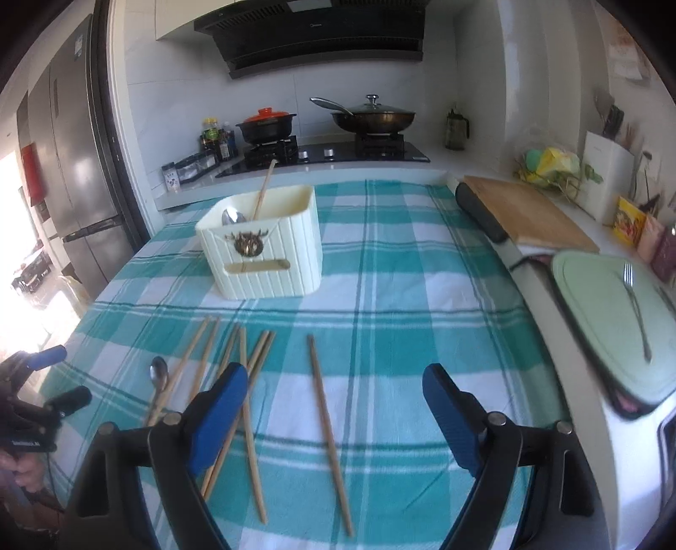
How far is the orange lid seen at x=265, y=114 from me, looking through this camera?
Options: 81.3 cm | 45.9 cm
81.3 cm

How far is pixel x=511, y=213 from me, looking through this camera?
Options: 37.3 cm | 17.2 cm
37.3 cm

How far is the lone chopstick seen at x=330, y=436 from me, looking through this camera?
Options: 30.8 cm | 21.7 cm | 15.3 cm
21.7 cm

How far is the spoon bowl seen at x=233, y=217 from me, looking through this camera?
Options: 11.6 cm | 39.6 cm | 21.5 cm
39.6 cm

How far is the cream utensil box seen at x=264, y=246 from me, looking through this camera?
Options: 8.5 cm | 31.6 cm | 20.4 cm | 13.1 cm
31.6 cm

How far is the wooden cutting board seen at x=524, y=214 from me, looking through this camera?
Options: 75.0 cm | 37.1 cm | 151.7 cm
37.1 cm

